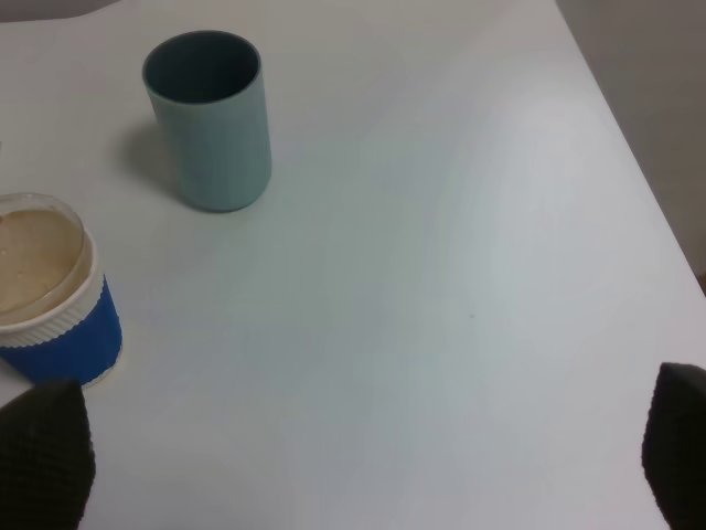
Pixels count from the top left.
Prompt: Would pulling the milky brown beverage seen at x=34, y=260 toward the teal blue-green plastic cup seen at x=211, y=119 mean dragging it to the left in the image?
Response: No.

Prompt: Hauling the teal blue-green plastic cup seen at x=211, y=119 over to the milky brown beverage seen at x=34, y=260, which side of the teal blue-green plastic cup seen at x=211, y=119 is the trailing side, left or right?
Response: Right.

